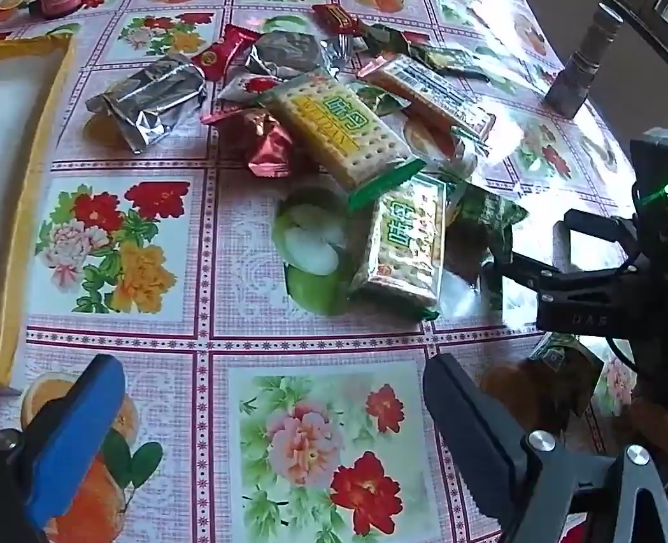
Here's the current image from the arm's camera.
Compute the depth of the surface at <7, 310> in camera coordinates.
137mm

Could you work out the distance between the surface at <528, 446> and the surface at <417, 219>?
173mm

How far does the surface at <417, 219> lie from the point of view of this shot?
230mm

Which has the lower depth value, the surface at <109, 42> or the surface at <528, 446>?
the surface at <528, 446>

Need depth of the surface at <575, 416> from the camera.
214mm

Estimate how far from the lens the surface at <319, 218> is.
237mm

Distance of the surface at <187, 130> from the lens?
247mm

Find the real distance, not the image one, between the surface at <187, 130> and the surface at <109, 42>.
164mm

